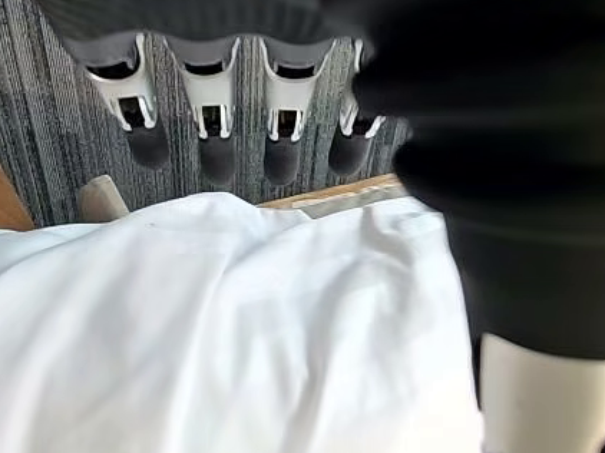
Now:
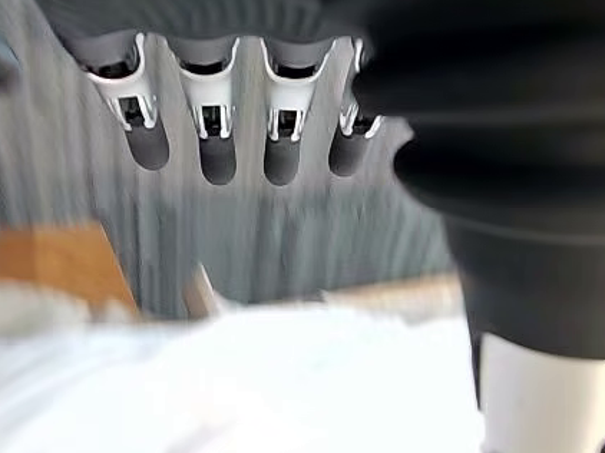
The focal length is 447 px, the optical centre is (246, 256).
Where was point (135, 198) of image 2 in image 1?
[28, 124]
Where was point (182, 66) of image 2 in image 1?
on the gripper
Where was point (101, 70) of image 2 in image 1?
on the gripper
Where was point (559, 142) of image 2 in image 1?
on the gripper
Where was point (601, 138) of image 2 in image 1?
on the gripper
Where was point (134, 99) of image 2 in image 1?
on the gripper
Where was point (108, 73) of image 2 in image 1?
on the gripper
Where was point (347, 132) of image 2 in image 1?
on the gripper
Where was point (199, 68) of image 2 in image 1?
on the gripper
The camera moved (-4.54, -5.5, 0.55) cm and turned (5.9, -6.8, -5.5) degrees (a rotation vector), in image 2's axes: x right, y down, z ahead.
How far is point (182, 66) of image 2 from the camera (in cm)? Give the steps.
Same point in image 1: it moves with the camera, so can't triangulate
Depth by eye ≈ 12.6 cm
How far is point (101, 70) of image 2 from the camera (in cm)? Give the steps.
Same point in image 1: it moves with the camera, so can't triangulate
Depth by eye ≈ 11.8 cm
